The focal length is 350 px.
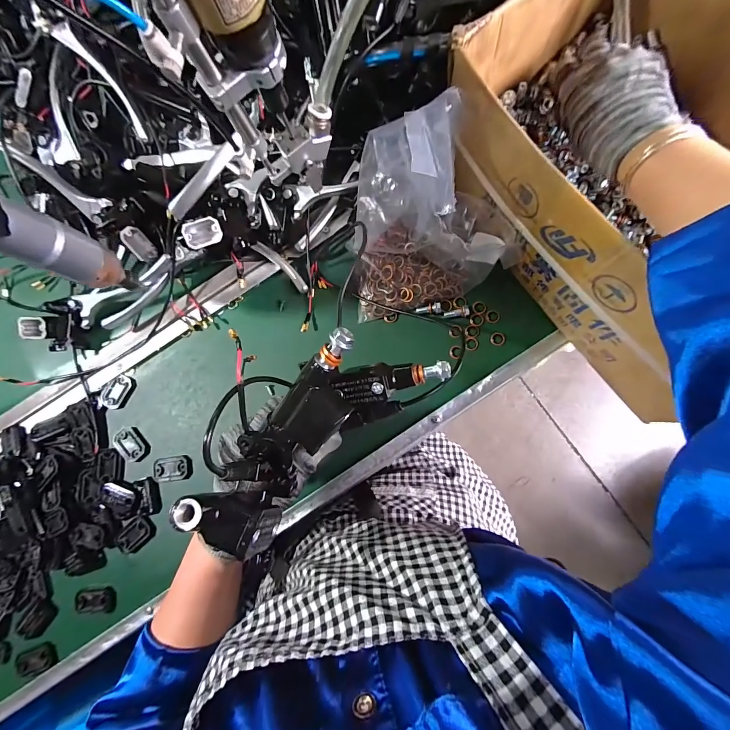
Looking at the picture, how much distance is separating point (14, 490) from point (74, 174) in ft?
1.25

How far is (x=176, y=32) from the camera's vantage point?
0.19 metres

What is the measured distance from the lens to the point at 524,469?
1.12m

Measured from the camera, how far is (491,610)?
0.654 ft

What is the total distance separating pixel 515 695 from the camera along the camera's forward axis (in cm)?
16.4

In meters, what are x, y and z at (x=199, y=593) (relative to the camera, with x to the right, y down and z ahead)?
(-0.133, 0.184, 0.286)

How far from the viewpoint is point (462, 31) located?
28.8 centimetres

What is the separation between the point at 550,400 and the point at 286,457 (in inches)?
41.84

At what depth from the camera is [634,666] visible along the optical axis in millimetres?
134

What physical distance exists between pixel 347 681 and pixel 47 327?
0.47 metres

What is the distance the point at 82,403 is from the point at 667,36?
0.74m

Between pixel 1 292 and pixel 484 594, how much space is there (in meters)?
0.64

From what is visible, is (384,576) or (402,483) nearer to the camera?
(384,576)

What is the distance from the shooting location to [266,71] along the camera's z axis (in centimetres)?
22.1

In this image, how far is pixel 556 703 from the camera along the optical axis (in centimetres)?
15.7

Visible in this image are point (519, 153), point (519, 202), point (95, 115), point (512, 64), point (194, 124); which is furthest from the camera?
point (95, 115)

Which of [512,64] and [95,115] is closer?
[512,64]

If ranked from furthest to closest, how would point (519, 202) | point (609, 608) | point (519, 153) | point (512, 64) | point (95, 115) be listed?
point (95, 115) → point (512, 64) → point (519, 202) → point (519, 153) → point (609, 608)

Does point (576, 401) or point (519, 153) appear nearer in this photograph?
point (519, 153)

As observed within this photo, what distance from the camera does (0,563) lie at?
41.2cm

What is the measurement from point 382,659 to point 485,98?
403 millimetres

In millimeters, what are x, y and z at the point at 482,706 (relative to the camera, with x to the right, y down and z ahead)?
(53, 155, 161)

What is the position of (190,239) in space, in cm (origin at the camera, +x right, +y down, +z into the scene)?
(-18.7, -13.5, 38.0)
